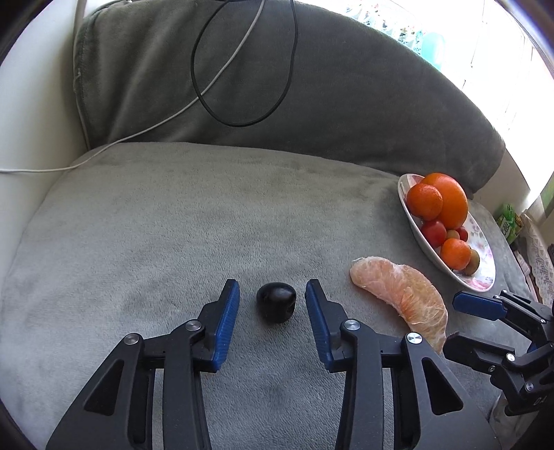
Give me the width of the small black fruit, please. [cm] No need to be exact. It's about 2 cm across.
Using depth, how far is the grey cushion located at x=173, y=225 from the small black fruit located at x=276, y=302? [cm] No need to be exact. Roughly 9 cm in a straight line.
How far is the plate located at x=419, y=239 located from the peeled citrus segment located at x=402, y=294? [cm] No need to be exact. approx 7 cm
